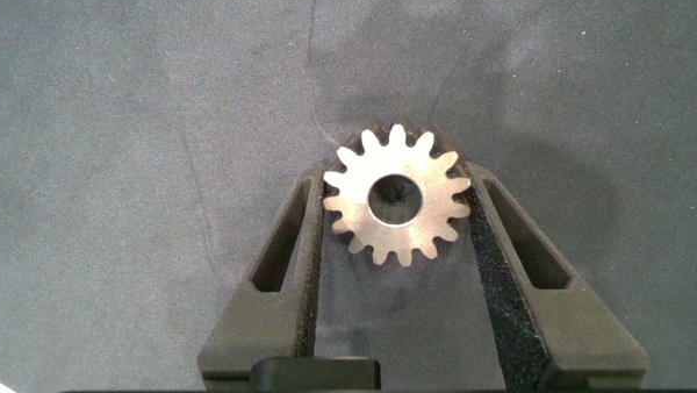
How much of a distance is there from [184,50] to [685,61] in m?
0.153

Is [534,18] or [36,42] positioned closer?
[534,18]

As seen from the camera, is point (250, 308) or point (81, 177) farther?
point (81, 177)

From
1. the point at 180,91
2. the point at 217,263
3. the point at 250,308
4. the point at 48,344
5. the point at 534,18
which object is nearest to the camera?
the point at 250,308

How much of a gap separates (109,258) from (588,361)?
17.2cm

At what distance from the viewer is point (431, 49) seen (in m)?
0.113

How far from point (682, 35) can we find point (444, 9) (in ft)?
0.216

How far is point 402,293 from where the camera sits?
0.142 metres

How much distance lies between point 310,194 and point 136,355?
13.4 centimetres

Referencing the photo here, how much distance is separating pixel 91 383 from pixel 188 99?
154 millimetres

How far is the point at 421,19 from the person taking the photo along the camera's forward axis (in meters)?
0.111

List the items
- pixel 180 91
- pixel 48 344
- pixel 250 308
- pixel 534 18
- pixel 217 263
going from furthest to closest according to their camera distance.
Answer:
pixel 48 344, pixel 217 263, pixel 180 91, pixel 534 18, pixel 250 308

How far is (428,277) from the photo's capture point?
0.138m

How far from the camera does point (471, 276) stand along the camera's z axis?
135 mm

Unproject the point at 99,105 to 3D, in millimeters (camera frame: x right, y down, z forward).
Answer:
(-90, -33, 138)

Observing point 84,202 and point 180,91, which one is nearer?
point 180,91

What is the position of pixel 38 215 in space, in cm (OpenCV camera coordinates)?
(-12.9, 0.8, 15.9)

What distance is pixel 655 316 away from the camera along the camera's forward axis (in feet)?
0.421

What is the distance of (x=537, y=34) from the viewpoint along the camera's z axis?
107mm

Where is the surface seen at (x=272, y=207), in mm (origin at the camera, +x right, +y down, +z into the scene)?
(-28, 4, 140)

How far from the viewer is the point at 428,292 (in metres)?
0.140

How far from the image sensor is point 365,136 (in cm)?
10.8

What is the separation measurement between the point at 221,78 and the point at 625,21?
124mm
